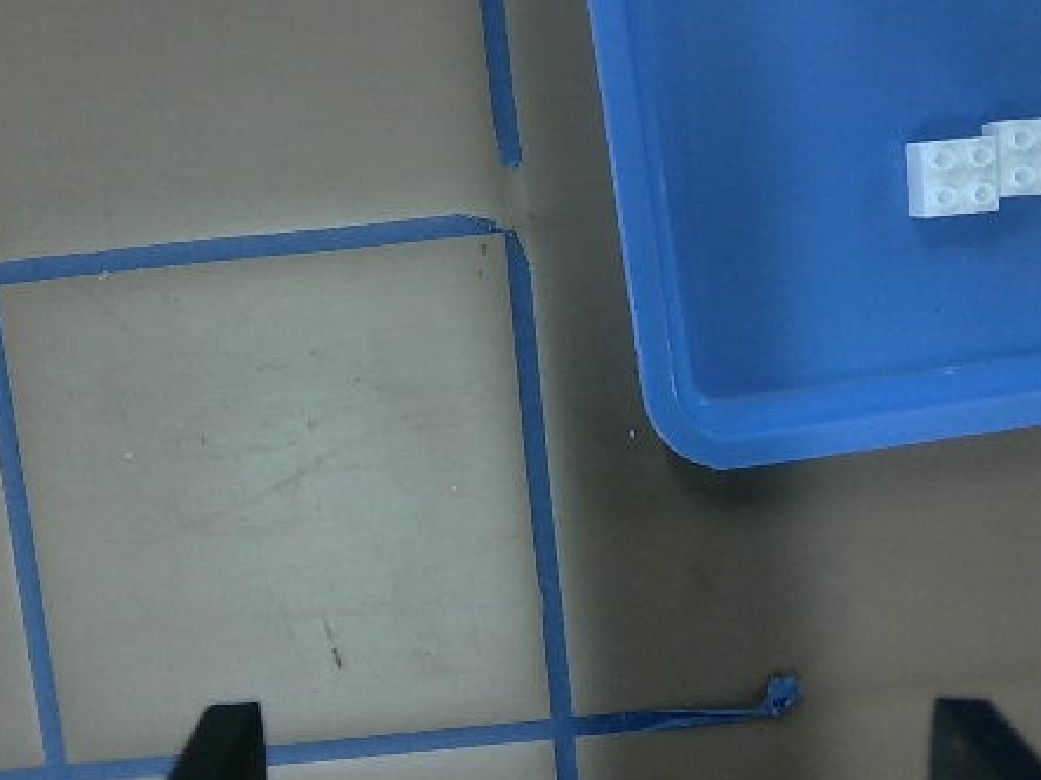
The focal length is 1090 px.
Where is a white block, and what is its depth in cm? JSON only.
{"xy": [1037, 146], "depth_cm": 46.2}
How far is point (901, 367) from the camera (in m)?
0.49
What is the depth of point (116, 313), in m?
0.49
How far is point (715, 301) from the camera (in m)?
0.49
